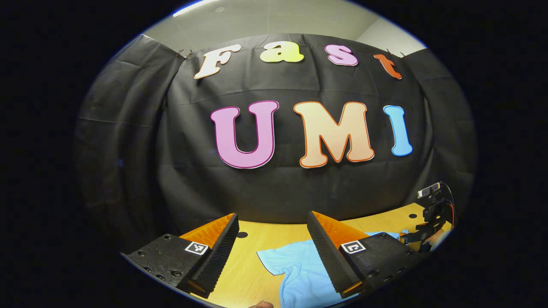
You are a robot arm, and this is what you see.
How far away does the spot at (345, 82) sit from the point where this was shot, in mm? 501
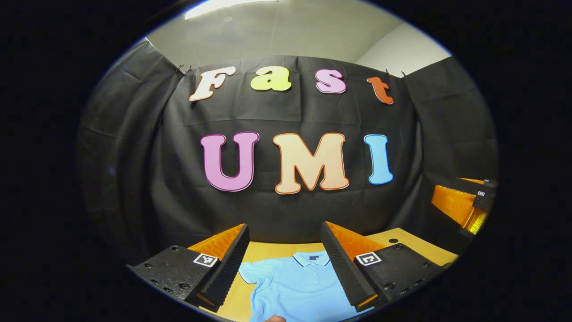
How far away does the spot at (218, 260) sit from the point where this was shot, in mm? 62
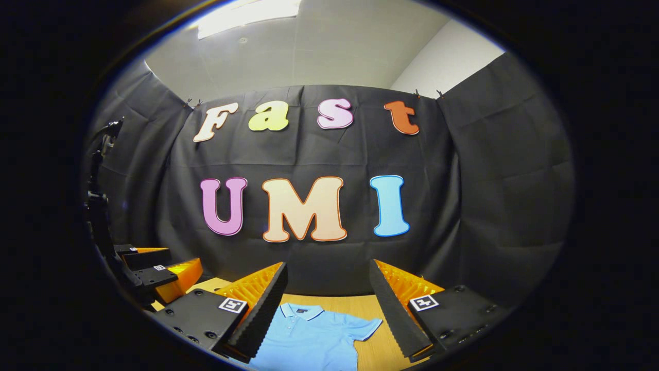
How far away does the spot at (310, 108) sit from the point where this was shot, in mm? 869
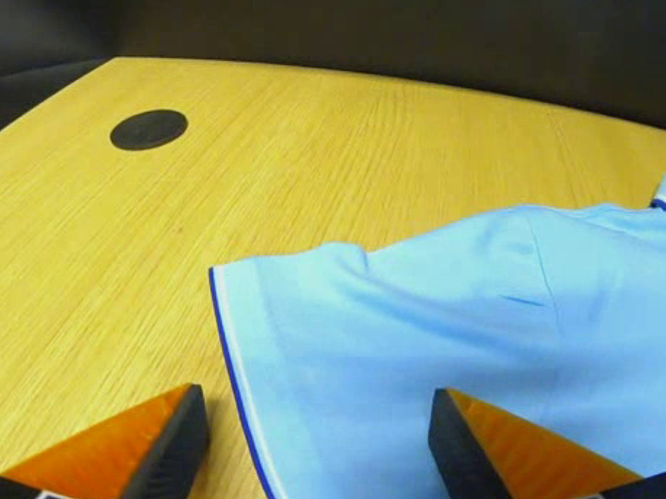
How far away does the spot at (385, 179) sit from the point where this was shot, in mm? 248
